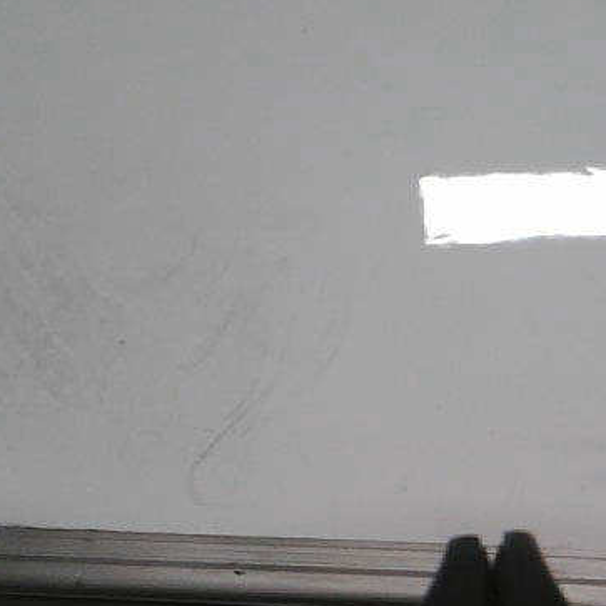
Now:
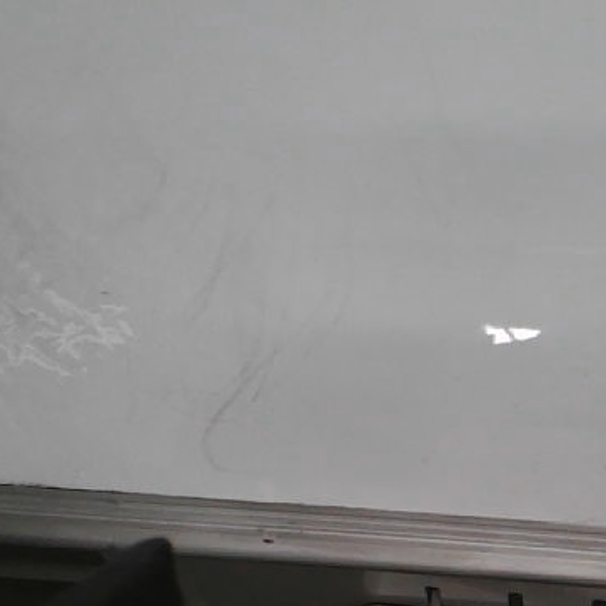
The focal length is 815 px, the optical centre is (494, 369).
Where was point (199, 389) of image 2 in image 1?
[193, 426]
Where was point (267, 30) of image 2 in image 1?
[296, 134]
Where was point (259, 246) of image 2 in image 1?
[267, 298]
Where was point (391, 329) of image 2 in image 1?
[379, 365]
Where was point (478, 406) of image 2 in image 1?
[457, 432]
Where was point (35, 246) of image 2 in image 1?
[68, 304]
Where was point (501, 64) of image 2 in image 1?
[482, 151]
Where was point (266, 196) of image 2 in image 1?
[279, 257]
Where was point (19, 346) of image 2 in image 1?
[32, 392]
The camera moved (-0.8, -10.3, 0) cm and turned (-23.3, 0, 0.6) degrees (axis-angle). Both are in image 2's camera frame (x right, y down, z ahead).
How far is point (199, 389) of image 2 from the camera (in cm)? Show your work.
Match in image 1: (193, 426)
Lens distortion: small
Without the rotation = (193, 426) rotated by (23.3, 0, -0.6) degrees = (175, 87)
Shift in y = 87 − 389 = -302 px
Pixels from centre = 87 − 369 = -282 px
Depth = (focal length × move down − pixels from centre × move ahead) / shift = (815 × (-10.3) − (-282) × 0) / (-302) = (-8394.5 − 0) / (-302) = -8394.5 / (-302) = 27.8 cm
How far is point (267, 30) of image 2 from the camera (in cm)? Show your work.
Match in image 1: (296, 134)
Lens distortion: small
Without the rotation = (296, 134) rotated by (23.3, 0, -0.6) degrees = (243, -297)
Shift in y = -297 − 30 = -327 px
Pixels from centre = -297 − 369 = -666 px
Depth = (focal length × move down − pixels from centre × move ahead) / shift = (815 × (-10.3) − (-666) × 0) / (-327) = (-8394.5 − 0) / (-327) = -8394.5 / (-327) = 25.7 cm
